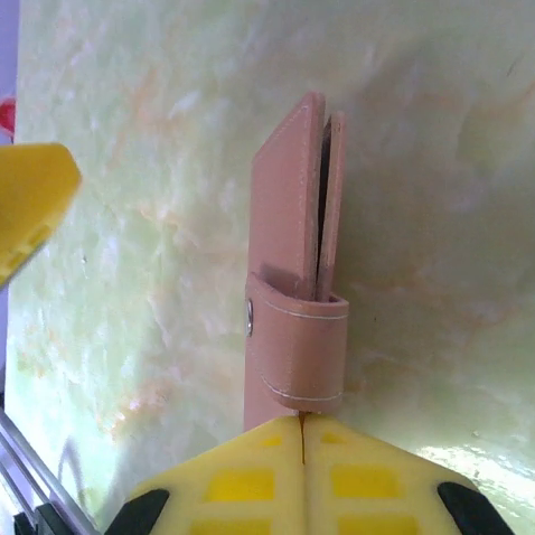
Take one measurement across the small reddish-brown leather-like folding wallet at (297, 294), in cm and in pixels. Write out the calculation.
Real size ≈ 6.6 cm
Opposite edges: (295, 412), (301, 100)
Size in the image = sqrt((301 - 295)^2 + (412 - 100)^2) = 312 px
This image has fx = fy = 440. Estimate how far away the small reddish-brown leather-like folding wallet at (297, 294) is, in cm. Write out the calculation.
Depth = focal length * real size / size in the image = 440 * 6.6 / 312 = 9.3 cm
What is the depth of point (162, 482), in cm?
6.6
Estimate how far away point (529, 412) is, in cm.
11.1
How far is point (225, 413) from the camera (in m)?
0.20
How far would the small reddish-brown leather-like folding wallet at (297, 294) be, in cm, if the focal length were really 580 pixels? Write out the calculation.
Depth = focal length * real size / size in the image = 580 * 6.6 / 312 = 12.3 cm
